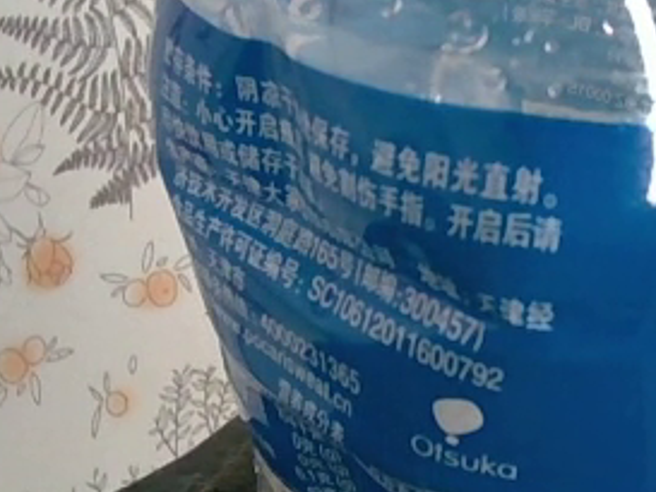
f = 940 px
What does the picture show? A close-up of a clear plastic bottle with a blue label covered in white Chinese text, against a pale surface patterned with plants and orange fruit.
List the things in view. A blue-labelled plastic bottle, a pale surface printed with leaves and orange fruit, and something dark at the bottom edge.
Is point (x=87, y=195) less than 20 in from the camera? yep
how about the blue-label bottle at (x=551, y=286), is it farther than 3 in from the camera nope
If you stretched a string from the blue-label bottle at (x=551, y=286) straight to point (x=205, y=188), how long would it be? approx. 1.1 in
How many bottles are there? Just one.
